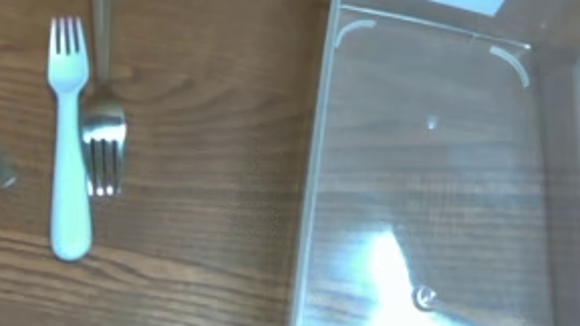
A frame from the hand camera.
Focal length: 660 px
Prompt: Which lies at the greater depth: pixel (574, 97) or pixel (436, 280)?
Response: Pixel (574, 97).

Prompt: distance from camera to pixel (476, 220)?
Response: 0.428 meters.

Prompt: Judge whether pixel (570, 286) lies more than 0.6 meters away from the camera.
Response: No.

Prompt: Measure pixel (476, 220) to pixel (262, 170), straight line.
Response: 0.141 meters.

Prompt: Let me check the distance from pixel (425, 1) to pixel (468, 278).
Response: 0.196 meters.

